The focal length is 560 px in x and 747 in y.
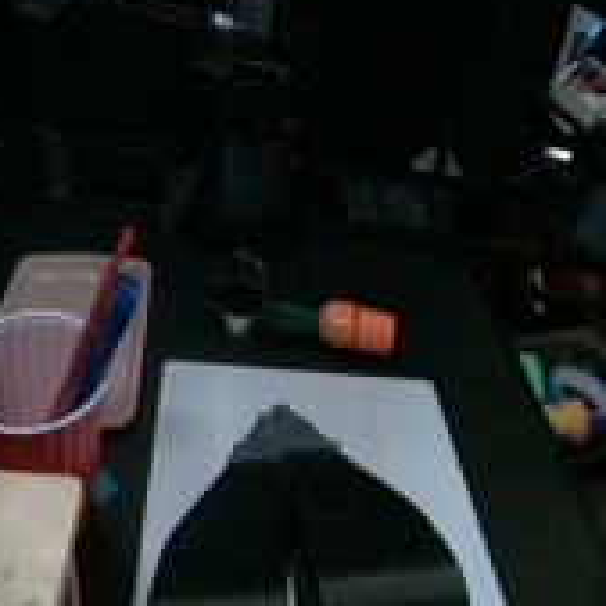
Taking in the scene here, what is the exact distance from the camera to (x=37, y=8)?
342 mm

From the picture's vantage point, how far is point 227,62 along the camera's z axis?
1.344 ft

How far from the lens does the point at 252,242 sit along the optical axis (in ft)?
2.28

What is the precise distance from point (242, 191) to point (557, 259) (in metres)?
0.44

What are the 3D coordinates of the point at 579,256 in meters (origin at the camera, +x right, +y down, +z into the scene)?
(0.374, -0.047, 0.779)

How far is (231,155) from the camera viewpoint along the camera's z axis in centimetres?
66.7

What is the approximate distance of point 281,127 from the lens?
68.7 cm

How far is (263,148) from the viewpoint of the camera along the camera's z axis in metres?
0.67

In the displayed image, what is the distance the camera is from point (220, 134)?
664mm

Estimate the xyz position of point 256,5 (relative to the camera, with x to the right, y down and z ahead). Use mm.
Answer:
(-34, -159, 404)

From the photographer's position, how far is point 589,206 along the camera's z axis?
2.500 ft

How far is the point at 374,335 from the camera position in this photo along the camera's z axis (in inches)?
22.72

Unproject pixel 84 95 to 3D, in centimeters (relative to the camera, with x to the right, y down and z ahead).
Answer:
(-34.5, -24.6, 86.3)
